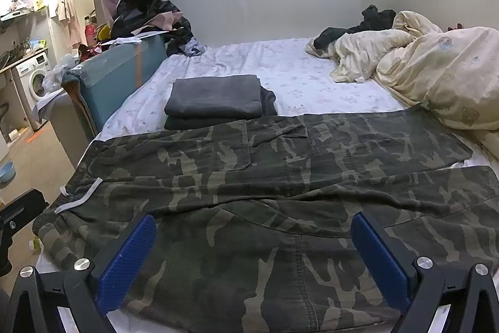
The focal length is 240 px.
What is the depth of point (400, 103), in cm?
63.0
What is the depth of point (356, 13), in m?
1.503
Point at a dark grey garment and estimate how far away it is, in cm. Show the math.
Pixel: (232, 96)
Opposite edges: (168, 100), (259, 96)
Apparent size = √((259 - 168)² + (100 - 96)²) = 91 px
Real size ≈ 24.3 cm
Distance from the camera = focal length · real size / apparent size = 240 · 24.3 / 91 = 64.1 cm
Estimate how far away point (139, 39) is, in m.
0.824
